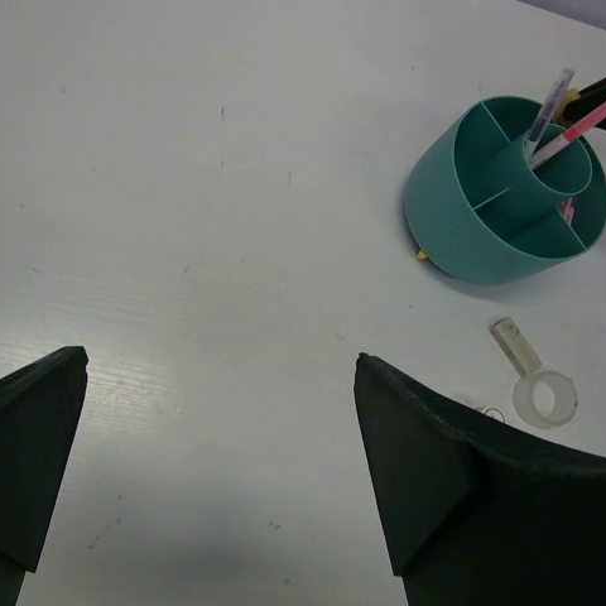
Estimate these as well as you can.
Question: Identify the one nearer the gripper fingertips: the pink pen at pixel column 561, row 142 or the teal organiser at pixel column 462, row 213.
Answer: Nearer: the teal organiser

